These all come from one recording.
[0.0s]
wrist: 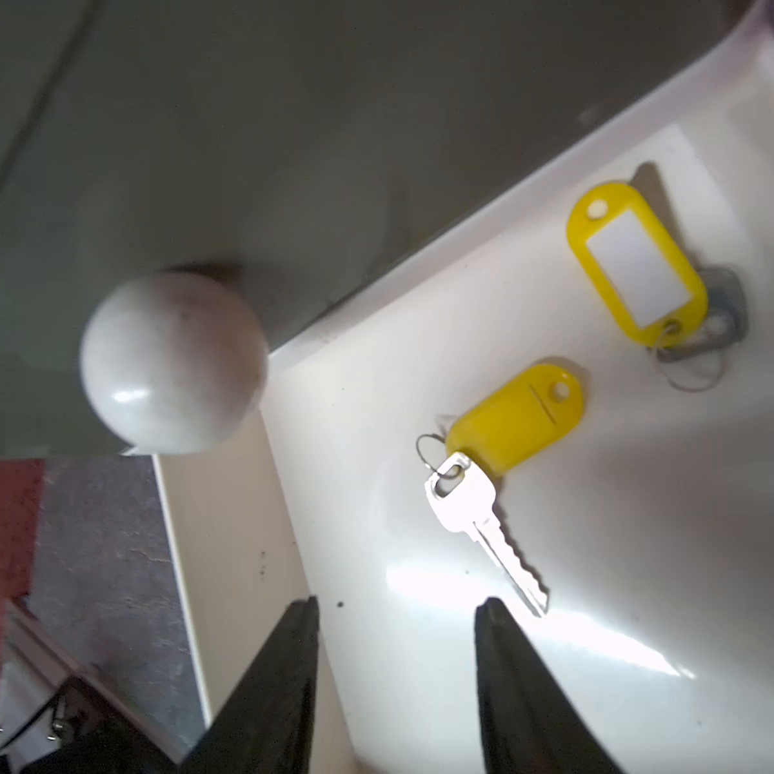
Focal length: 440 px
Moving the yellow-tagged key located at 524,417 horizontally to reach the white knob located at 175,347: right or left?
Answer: Left.
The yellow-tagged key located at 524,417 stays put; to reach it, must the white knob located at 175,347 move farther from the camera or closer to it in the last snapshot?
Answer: Farther.
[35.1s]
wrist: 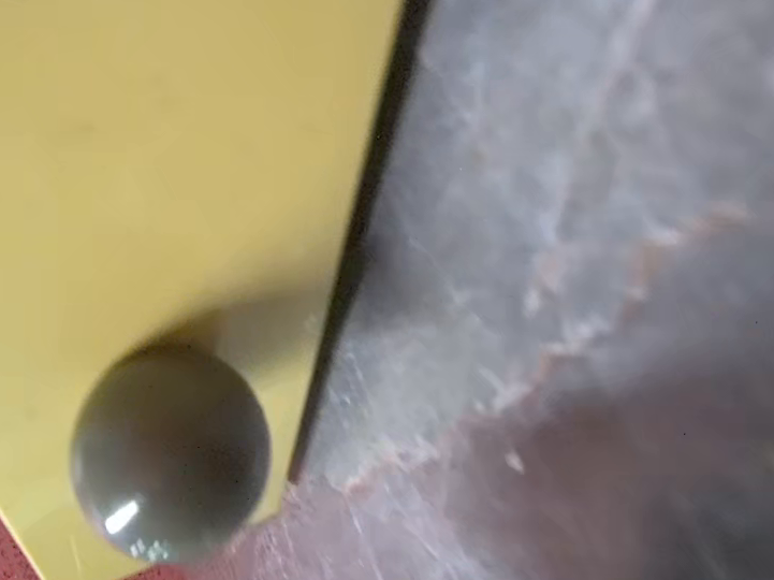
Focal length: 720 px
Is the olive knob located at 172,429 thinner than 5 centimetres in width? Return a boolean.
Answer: True
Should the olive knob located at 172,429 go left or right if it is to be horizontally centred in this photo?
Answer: Right.
